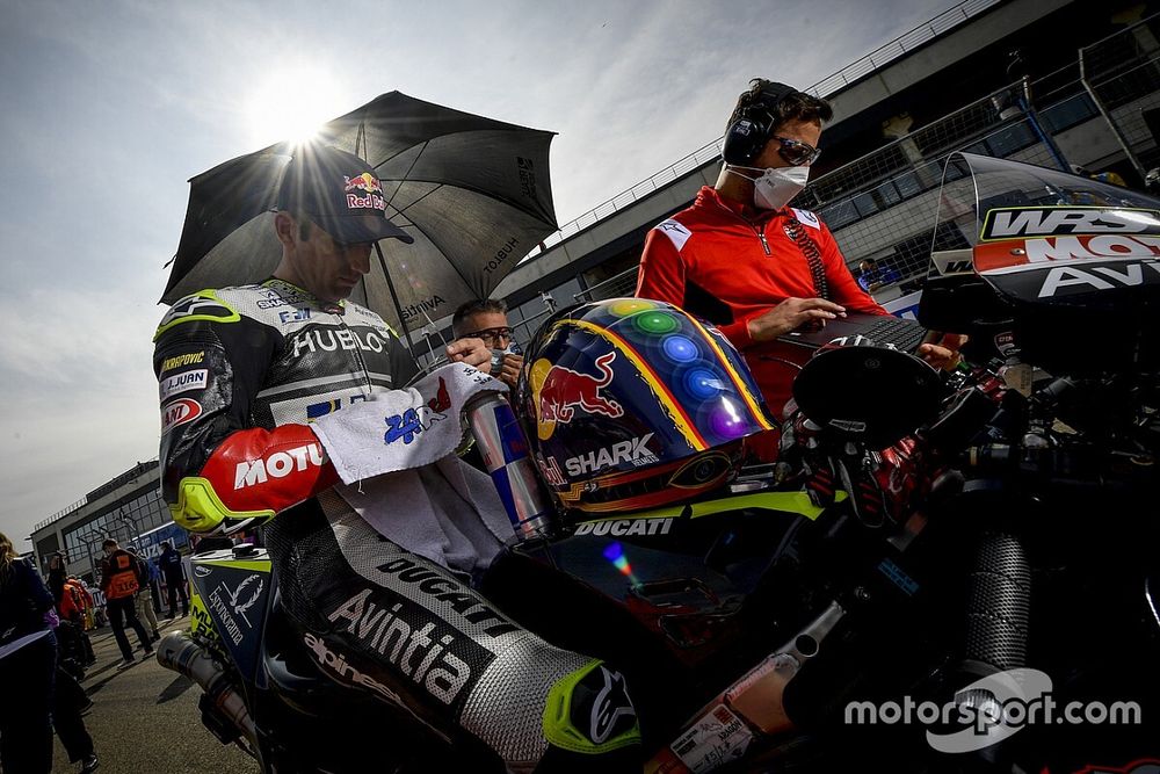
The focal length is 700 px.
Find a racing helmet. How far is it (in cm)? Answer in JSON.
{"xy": [635, 405], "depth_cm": 83.4}
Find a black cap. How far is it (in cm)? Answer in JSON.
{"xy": [338, 195], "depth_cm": 120.4}
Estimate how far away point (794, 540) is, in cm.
72.6
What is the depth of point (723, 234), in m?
1.578
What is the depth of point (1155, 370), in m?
0.690
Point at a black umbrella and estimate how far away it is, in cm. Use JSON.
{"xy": [422, 193], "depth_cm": 213.0}
